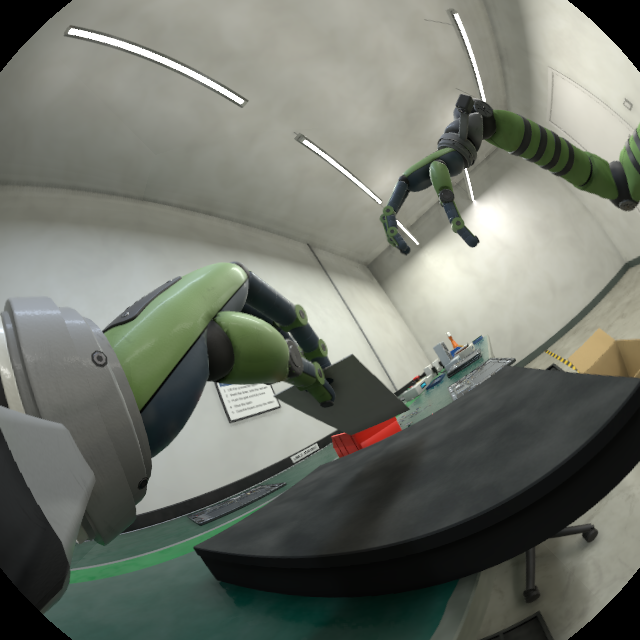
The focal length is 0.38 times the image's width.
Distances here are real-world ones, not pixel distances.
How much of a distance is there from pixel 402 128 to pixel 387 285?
240.4 cm

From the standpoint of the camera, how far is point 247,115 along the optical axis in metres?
1.226

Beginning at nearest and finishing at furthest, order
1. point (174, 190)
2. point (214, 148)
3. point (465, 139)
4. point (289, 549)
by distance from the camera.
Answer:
point (289, 549), point (465, 139), point (214, 148), point (174, 190)

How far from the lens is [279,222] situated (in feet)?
7.623

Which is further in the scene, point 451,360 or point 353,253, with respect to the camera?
point 353,253

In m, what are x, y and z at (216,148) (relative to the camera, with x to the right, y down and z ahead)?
(-0.747, -1.239, 1.346)

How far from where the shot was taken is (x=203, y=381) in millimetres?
66

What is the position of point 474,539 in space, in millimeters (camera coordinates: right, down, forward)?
(69, 98, 61)

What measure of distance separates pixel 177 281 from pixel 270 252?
2179 millimetres

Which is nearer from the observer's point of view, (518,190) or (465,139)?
(465,139)

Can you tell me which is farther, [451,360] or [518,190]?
[518,190]

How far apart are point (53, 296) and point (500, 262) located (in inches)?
167.84

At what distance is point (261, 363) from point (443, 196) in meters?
0.307

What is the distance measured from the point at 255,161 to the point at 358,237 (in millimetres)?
1892

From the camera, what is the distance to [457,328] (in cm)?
307.6

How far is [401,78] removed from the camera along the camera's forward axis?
1266 mm

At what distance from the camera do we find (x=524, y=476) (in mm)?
63

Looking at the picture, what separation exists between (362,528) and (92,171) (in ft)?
6.828

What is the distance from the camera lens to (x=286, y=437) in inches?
44.44

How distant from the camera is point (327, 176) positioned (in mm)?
2059

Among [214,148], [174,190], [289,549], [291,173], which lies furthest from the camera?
[291,173]

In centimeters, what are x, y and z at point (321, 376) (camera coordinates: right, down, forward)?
(0.1, 3.9, 16.5)

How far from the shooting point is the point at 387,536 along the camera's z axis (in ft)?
0.274
